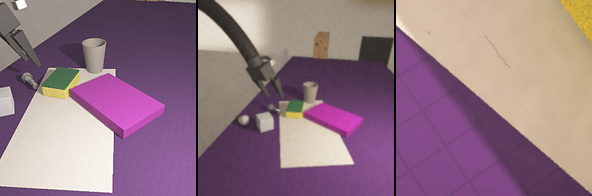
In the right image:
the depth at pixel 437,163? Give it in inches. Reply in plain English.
Looking through the camera, pixel 437,163 is about 7.9 in away.
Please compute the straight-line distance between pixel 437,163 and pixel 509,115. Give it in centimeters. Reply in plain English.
Measured in 3D, the distance from pixel 437,163 to pixel 509,115 is 3.1 cm.
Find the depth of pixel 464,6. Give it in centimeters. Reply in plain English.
Pixel 464,6 lies at roughly 20.5 cm from the camera.
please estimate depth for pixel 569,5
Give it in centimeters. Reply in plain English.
The camera is separated from pixel 569,5 by 20.4 cm.
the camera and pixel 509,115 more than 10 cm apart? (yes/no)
Yes
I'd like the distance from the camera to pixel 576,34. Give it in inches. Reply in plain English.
Measured from the camera, pixel 576,34 is 8.3 in away.
